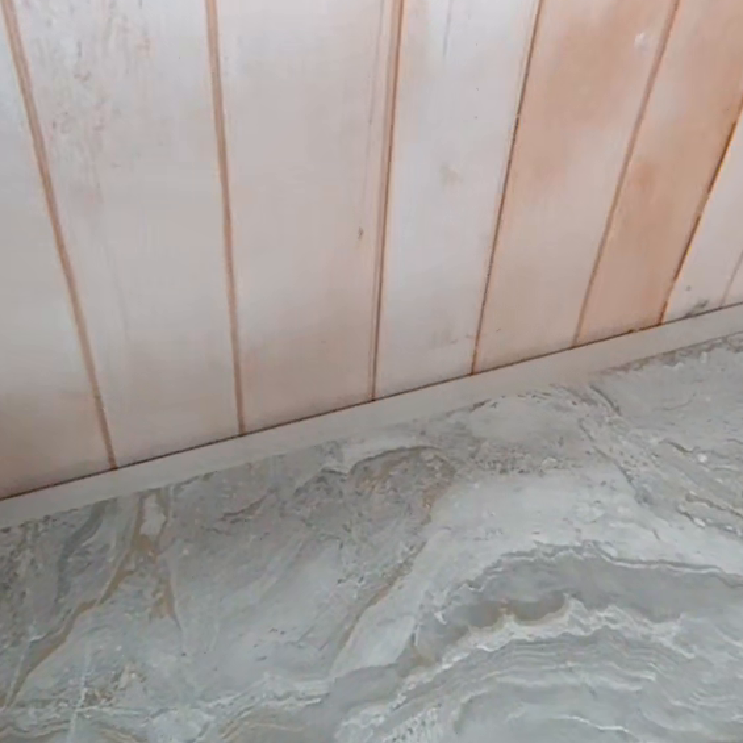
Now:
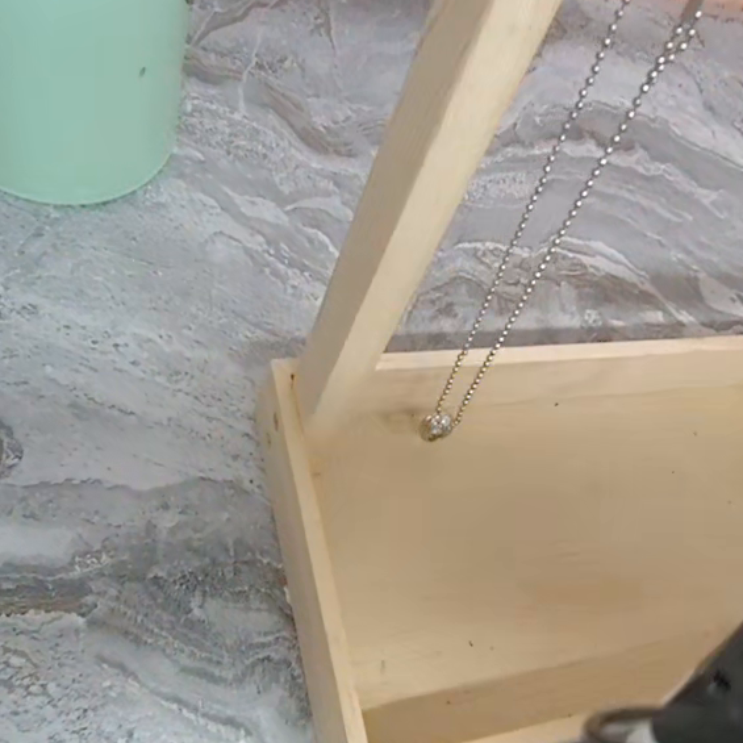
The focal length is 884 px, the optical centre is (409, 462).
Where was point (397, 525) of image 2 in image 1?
out of view
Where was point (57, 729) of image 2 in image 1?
out of view
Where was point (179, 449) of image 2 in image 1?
out of view
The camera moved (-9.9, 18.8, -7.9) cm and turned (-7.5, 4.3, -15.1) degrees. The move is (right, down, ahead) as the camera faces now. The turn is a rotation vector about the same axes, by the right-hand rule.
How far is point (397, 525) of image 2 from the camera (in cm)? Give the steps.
Match in image 1: out of view, so can't triangulate
Depth by eye ≈ 36.0 cm
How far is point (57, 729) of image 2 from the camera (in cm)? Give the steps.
Match in image 1: out of view, so can't triangulate
Depth by eye ≈ 29.4 cm
